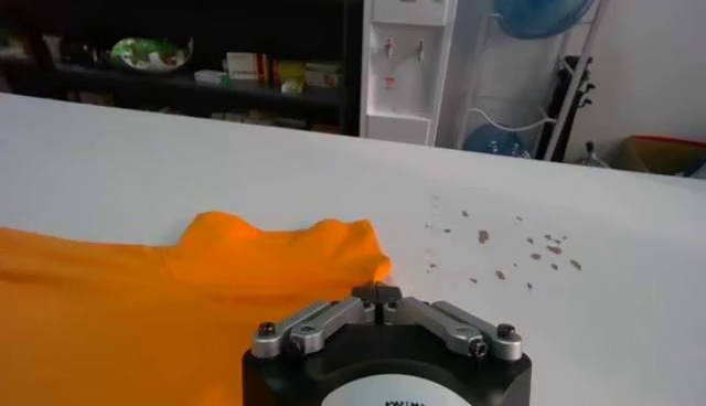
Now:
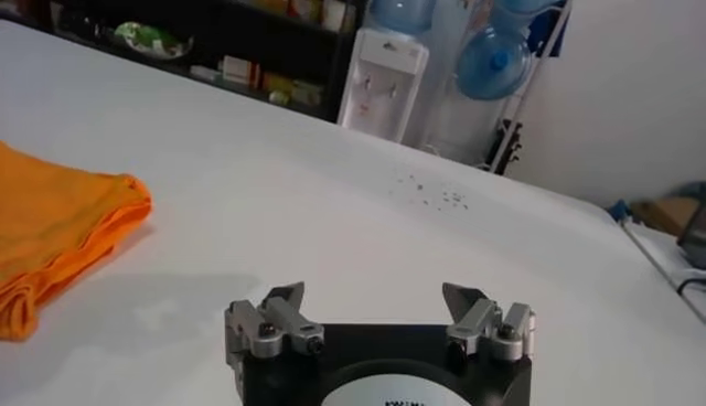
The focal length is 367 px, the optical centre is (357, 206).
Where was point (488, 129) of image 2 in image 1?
[546, 73]
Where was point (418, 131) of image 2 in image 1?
[459, 93]
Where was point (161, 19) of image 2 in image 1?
[156, 27]
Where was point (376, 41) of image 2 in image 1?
out of view
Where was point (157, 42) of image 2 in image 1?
[153, 55]
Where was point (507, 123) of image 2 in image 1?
[573, 59]
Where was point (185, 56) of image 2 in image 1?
[187, 63]
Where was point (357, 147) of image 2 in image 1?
[371, 171]
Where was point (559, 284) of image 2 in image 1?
out of view
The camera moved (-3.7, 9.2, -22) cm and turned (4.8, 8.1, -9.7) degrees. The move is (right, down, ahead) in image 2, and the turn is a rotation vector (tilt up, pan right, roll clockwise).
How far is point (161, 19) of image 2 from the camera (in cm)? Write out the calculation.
In image 1: (156, 27)
Lens distortion: small
Corrected for the turn = (156, 27) rotated by (-4.8, -8.1, 9.7) degrees = (127, 14)
Parallax in x = 127 - 161 = -34 px
Pixels from centre = 127 - 357 = -230 px
Depth = (focal length * move right - pixels from centre * move ahead) / parallax = (367 * (-3.7) - (-230) * (-22)) / (-34) = (-1357.9 - 5060) / (-34) = -6417.9 / (-34) = 188.8 cm
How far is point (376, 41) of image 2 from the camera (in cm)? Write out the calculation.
In image 1: out of view, so can't triangulate
Estimated depth ~ 140.6 cm
